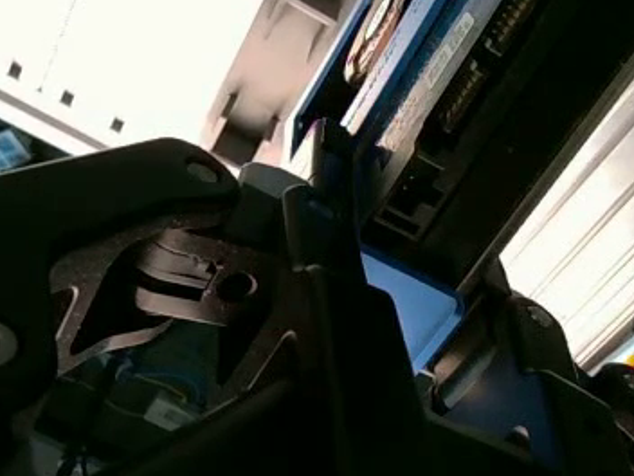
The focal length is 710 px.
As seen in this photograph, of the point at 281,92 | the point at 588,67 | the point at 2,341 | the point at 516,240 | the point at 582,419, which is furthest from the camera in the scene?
the point at 516,240

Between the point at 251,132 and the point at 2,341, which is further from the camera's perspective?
the point at 251,132

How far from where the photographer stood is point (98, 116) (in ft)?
1.76

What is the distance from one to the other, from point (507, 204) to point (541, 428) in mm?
47

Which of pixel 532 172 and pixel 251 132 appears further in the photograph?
pixel 251 132

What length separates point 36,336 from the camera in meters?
0.07

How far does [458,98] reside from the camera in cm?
12.6

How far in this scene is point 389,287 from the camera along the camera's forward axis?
13.1cm

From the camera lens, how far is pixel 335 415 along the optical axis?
0.08 metres

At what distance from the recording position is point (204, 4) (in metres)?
0.49

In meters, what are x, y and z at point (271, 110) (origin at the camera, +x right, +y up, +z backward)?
(-0.033, 0.091, -0.516)

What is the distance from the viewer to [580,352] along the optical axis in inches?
24.55

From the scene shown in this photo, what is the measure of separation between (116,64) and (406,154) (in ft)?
1.42

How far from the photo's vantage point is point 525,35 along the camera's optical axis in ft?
0.39

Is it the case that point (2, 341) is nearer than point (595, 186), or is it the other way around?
point (2, 341)

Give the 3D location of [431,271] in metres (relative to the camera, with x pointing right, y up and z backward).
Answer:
(0.022, -0.006, -0.134)

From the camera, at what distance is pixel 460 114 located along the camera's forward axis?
126mm

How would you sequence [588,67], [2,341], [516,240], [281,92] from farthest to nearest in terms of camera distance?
[516,240]
[281,92]
[588,67]
[2,341]

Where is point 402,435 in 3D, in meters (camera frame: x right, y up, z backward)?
(0.010, -0.022, -0.079)

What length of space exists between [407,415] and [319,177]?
2.43 inches

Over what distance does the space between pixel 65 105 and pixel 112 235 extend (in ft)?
1.57

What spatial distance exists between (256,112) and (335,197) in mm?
403
